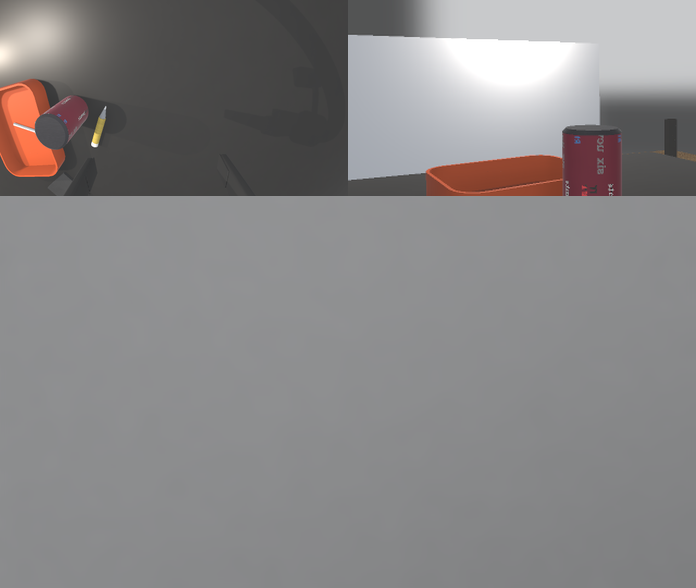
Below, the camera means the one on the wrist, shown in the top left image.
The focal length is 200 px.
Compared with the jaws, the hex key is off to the left.
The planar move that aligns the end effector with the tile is 251 mm to the left and 250 mm down.
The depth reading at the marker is 418 mm.
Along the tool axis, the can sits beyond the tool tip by 140 mm.
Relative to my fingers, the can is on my left.
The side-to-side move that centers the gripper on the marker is 117 mm to the left.
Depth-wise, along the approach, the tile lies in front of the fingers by 250 mm.
